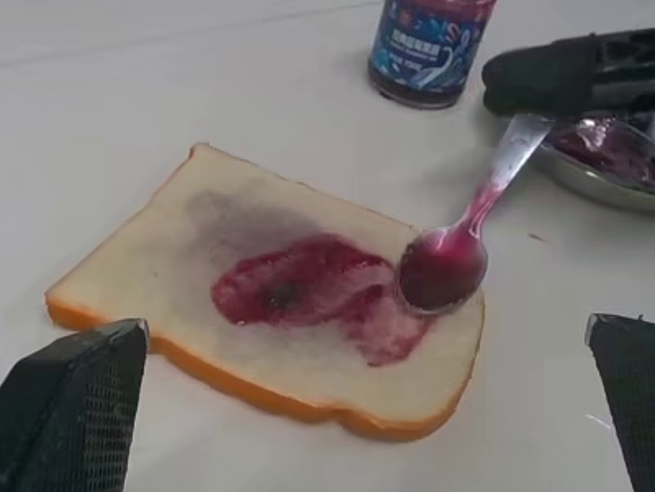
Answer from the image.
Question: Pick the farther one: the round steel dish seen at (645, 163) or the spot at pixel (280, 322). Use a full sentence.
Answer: When the round steel dish seen at (645, 163) and the spot at pixel (280, 322) are compared by camera distance, the farther is the round steel dish seen at (645, 163).

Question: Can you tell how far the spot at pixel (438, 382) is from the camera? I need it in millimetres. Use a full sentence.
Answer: The estimated depth of the spot at pixel (438, 382) from the camera is 204 mm.

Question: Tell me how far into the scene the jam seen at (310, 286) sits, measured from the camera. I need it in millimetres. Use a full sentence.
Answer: The depth of the jam seen at (310, 286) is 225 mm.

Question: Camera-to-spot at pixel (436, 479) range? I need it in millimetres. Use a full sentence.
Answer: The z-distance from the camera to the spot at pixel (436, 479) is 188 mm.

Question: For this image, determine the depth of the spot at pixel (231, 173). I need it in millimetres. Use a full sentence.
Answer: The z-distance from the camera to the spot at pixel (231, 173) is 267 mm.

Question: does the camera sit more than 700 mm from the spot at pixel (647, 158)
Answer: no

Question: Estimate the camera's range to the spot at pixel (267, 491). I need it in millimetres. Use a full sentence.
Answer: The distance from the camera to the spot at pixel (267, 491) comes out to 175 mm.

